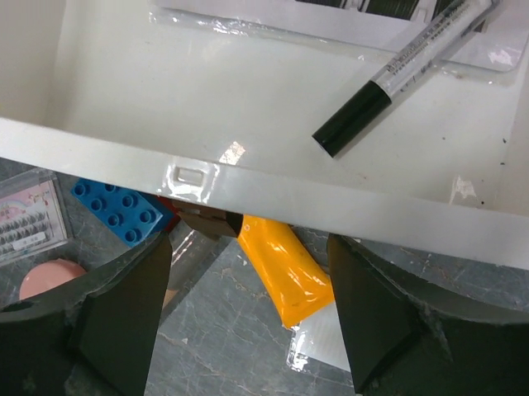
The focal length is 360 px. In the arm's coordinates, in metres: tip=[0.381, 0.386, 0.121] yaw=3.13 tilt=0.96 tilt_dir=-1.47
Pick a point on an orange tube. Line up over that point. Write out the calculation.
Orange tube: at (293, 278)
Going straight down, the gripper lands at: (271, 232)
Error right in the image ≈ 0.014 m
Error up in the image ≈ -0.031 m
Image right, in the arm's axes = (cos(yaw), sin(yaw)) = (cos(3.13), sin(3.13)) = (-1.000, 0.012)
Image up, in the arm's axes = (-sin(yaw), cos(yaw)) = (-0.012, -1.000)
Move = error right × image right + error up × image up = 0.014 × (-1.000, 0.012) + (-0.031) × (-0.012, -1.000) = (-0.014, 0.031) m
Goal = tip + move = (0.381, 0.386) + (-0.014, 0.031) = (0.367, 0.417) m
Distance to move = √((-0.014)² + 0.031²) = 0.034 m
Lined up before the move (within 0.02 m)? 0.034 ≥ 0.02, so no
